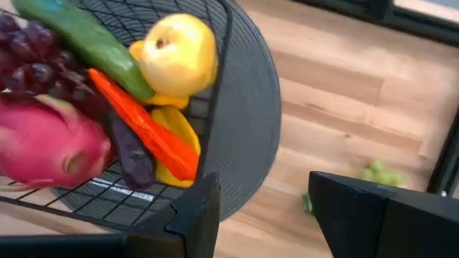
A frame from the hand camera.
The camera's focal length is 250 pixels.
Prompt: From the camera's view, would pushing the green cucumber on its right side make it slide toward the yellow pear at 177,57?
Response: no

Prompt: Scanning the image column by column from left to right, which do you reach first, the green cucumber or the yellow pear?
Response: the green cucumber

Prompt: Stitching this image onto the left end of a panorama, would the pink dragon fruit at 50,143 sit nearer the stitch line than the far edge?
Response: no

